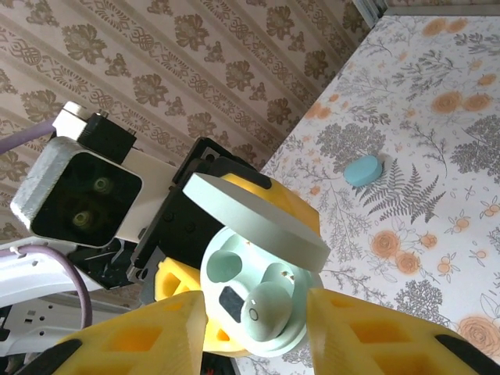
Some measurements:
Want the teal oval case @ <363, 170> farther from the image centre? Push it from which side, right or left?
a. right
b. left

b.

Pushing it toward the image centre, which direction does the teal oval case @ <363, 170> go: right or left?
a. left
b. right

a.

